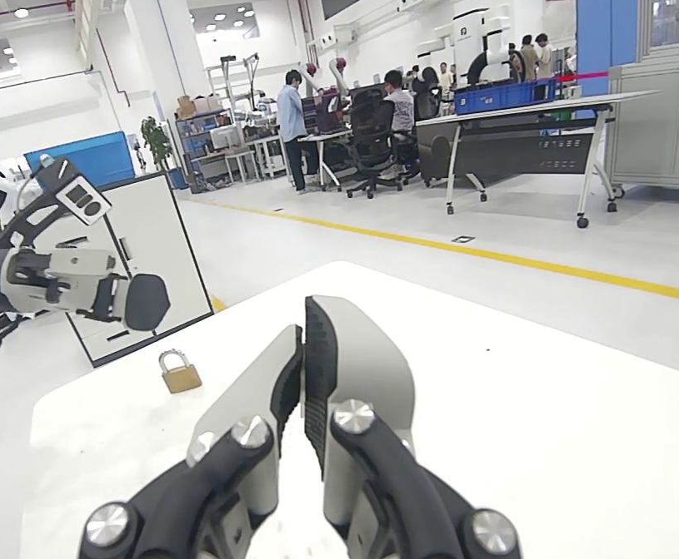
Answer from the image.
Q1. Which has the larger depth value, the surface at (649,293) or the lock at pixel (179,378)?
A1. surface at (649,293)

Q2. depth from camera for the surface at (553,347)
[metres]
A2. 0.452

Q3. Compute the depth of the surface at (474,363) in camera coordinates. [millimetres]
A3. 456

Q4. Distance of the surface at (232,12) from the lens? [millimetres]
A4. 5870

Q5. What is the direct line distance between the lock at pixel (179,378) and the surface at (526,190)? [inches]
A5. 125.6

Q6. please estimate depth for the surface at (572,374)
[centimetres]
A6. 41.0

